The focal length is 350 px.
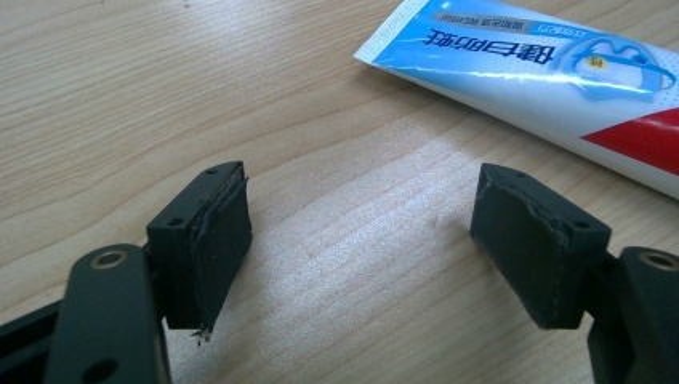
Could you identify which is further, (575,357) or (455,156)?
(455,156)

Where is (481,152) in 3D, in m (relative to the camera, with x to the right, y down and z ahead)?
(0.049, -0.014, 0.121)

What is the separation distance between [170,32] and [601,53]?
0.513 ft

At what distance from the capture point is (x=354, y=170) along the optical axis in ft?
0.384

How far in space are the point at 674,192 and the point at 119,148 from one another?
17.8cm

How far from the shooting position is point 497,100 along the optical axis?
0.111 meters

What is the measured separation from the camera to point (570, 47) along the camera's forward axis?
0.358ft

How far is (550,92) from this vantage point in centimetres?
10.5

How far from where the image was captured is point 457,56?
0.385 ft

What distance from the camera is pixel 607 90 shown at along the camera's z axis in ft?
0.330

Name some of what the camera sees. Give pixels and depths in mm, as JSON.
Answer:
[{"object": "tube", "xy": [545, 68], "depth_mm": 107}]

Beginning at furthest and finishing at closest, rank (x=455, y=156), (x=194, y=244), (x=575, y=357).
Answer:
(x=455, y=156)
(x=575, y=357)
(x=194, y=244)

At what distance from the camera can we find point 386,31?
0.430ft

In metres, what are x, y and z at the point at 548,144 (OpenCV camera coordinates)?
(0.074, -0.017, 0.123)

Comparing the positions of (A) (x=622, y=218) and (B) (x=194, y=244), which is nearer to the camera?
(B) (x=194, y=244)

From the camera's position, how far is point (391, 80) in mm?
134

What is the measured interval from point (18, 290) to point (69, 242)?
0.017m

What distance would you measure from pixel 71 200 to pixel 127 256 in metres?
0.066
